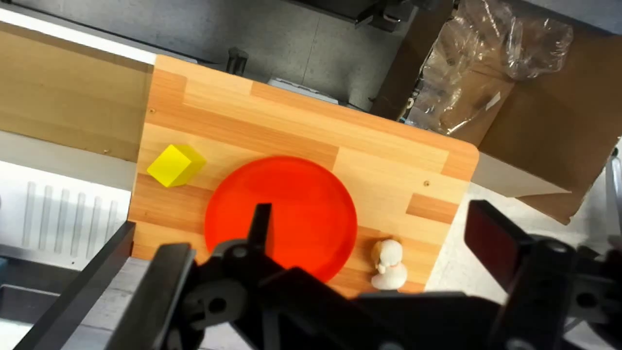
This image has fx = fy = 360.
Prompt: In this picture, how far from the camera is the light-brown slab near (388, 162)?
Response: Somewhere near 17.2 inches.

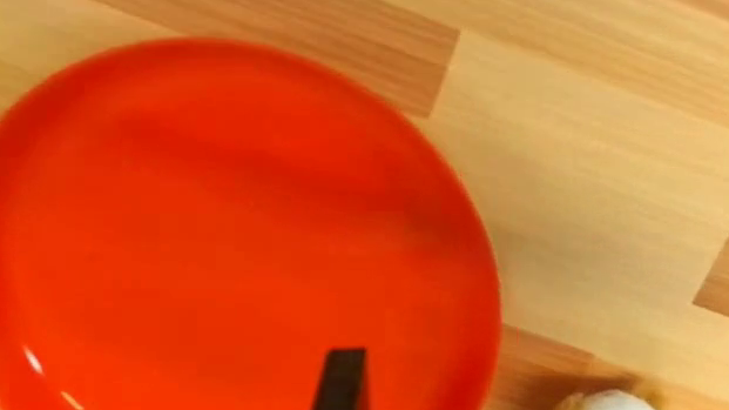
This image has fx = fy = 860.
Prompt: In this picture, how far from the camera is the red plate near (227, 257)?
Response: Somewhere near 12.4 inches.

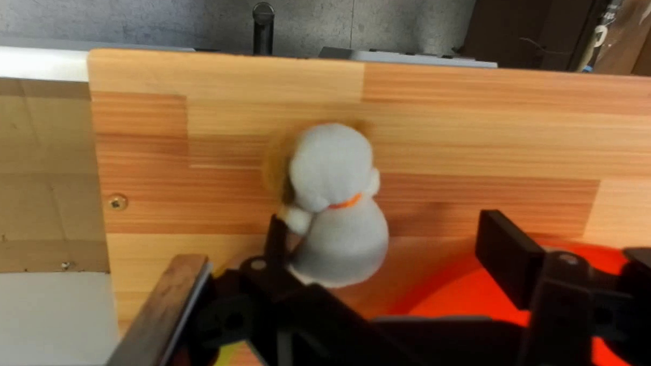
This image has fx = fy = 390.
Prompt: In this picture, how far from the camera is the toy near (341, 239)?
Response: Somewhere near 5.9 inches.

